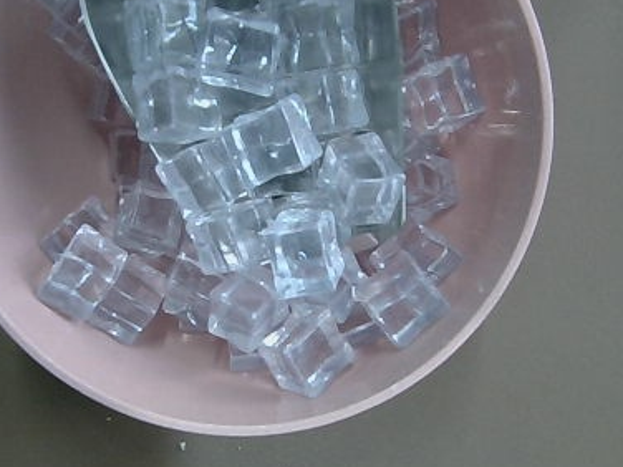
**Question:** If you stretched a string from the pink ice bowl located at (244, 149) straight to the surface at (598, 247), how long would it be? Roughly is fine.
**Answer:** 18 centimeters

**Question:** Distance from the surface at (348, 434) to the surface at (347, 158)? Roughly is fine.
**Answer:** 15 centimeters

**Question:** Let me know the depth of the surface at (348, 434). Roughly is fine.
**Answer:** 34 centimeters

**Question:** How far is the pink ice bowl located at (244, 149) from me, looking through this camera? Roughly is fine.
**Answer:** 25 centimeters

**Question:** closer to camera: the surface at (338, 184) or the surface at (598, 247)?
**Answer:** the surface at (338, 184)

**Question:** Compared with the surface at (347, 158), is the surface at (307, 439) closer to the camera? Reply YES or NO.
**Answer:** NO

**Question:** What's the depth of the surface at (362, 269) in this frame? Roughly is fine.
**Answer:** 28 centimeters

**Question:** Looking at this photo, what's the depth of the surface at (5, 237)? Roughly is fine.
**Answer:** 27 centimeters

